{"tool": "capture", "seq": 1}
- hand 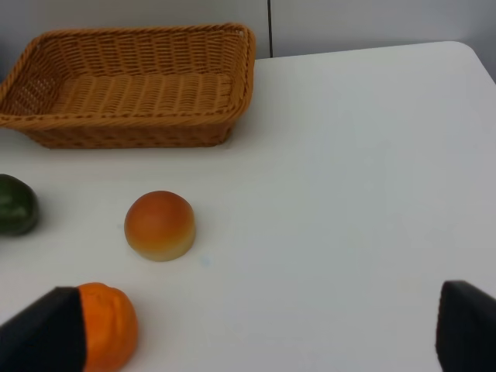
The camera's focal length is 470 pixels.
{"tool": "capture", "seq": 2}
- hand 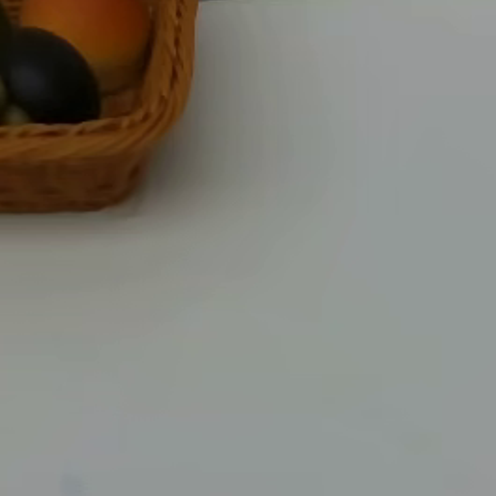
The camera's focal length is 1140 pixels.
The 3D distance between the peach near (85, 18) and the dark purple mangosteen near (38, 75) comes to 69 mm.
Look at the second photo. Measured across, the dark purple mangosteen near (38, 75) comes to 42 mm.
